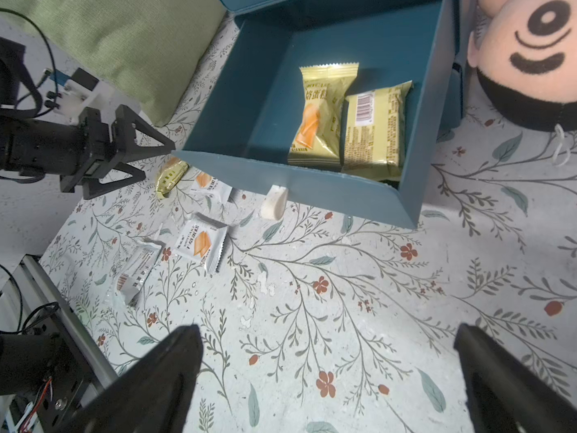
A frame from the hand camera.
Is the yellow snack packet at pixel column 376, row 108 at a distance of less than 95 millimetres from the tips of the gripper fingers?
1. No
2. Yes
1. No
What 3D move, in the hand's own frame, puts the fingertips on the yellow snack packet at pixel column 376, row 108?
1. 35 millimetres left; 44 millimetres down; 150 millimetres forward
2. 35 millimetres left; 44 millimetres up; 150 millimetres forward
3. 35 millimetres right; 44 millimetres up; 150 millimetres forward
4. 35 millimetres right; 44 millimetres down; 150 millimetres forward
3. 35 millimetres right; 44 millimetres up; 150 millimetres forward
